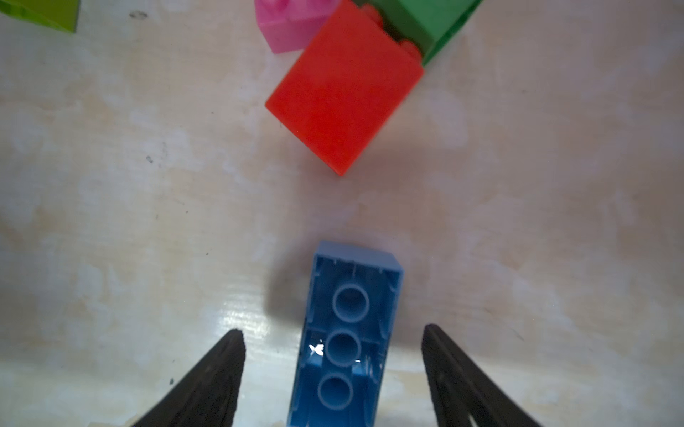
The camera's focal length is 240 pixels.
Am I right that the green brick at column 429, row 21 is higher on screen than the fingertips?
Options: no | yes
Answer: yes
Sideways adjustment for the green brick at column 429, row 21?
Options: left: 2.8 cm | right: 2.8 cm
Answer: right: 2.8 cm
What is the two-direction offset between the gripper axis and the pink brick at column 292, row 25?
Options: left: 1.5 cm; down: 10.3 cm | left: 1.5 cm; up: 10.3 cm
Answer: left: 1.5 cm; up: 10.3 cm
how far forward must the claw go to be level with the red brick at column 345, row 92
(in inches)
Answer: 0.7 in.
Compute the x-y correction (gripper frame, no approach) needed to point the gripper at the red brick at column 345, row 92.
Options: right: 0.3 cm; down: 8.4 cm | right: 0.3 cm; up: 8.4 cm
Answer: right: 0.3 cm; up: 8.4 cm
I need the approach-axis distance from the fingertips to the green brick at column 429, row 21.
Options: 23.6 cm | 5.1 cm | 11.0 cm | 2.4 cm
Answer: 2.4 cm
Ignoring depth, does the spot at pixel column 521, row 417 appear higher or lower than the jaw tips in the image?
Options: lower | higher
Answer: lower
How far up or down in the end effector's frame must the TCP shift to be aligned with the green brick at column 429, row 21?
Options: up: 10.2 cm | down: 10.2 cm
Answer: up: 10.2 cm
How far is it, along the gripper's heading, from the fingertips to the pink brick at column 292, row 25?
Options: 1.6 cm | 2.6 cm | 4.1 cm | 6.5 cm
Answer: 4.1 cm
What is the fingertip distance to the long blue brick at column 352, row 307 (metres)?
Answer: 0.016 m.
